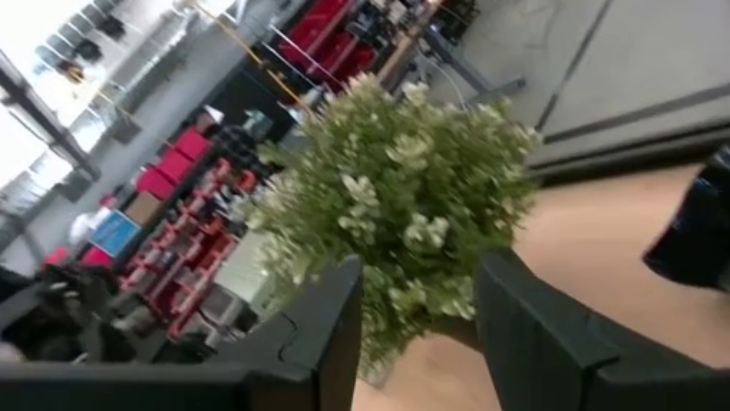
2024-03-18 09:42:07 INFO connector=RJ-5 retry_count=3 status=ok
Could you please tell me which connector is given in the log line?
The connector given in the log line is RJ-5.
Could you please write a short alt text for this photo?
A tilted view of a bushy plant between two dark gripper fingers, with a cluttered workspace in the background.
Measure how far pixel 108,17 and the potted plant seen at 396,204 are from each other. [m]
roughly 4.04 m
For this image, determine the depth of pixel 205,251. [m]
Depth: 2.22 m.
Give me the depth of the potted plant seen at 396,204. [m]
The camera is 0.25 m from the potted plant seen at 396,204.
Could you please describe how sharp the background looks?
The background looks soft and blurry, with little fine detail visible.
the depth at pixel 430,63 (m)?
3.32 m, roughly.
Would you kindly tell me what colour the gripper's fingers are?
The gripper's fingers are black or very dark grey.
